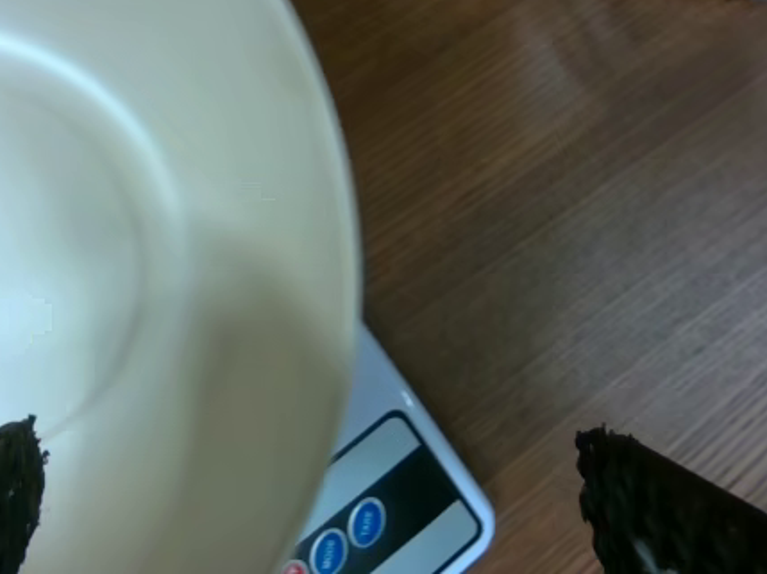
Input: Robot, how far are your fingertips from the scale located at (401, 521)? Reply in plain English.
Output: The distance separating the scale located at (401, 521) from the fingertips is 0.099 m.
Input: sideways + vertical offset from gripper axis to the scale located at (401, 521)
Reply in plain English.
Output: The sideways and vertical offset from the gripper's axis to the scale located at (401, 521) is 0.024 m right and 0.080 m down.
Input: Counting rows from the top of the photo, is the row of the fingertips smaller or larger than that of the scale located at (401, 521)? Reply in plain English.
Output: The row number is smaller for the fingertips.
